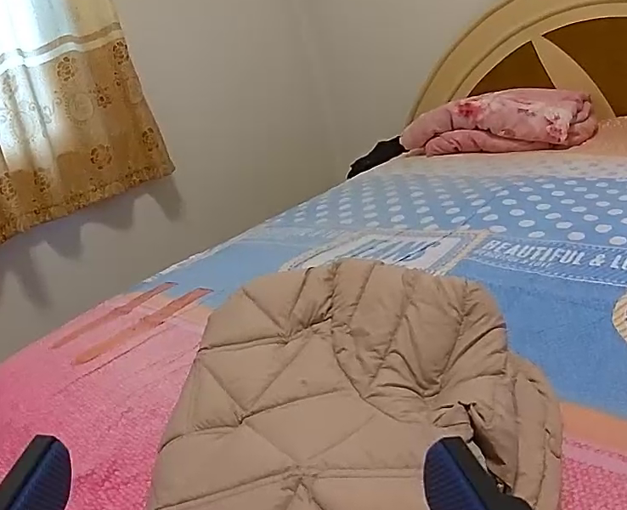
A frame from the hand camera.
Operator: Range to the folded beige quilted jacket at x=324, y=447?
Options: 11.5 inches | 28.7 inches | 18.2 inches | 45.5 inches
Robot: 11.5 inches
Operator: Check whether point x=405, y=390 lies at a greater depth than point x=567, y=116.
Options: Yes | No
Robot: No
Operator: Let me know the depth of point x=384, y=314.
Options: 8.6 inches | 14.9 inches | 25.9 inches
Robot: 14.9 inches
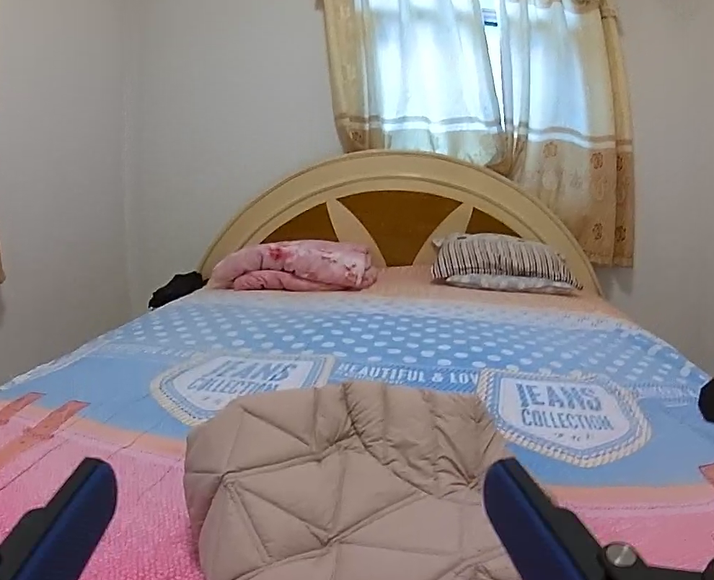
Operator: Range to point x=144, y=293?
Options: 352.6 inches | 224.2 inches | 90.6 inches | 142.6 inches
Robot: 90.6 inches
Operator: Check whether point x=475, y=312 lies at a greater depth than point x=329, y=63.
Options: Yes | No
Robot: No
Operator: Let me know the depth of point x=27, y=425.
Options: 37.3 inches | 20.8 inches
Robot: 20.8 inches
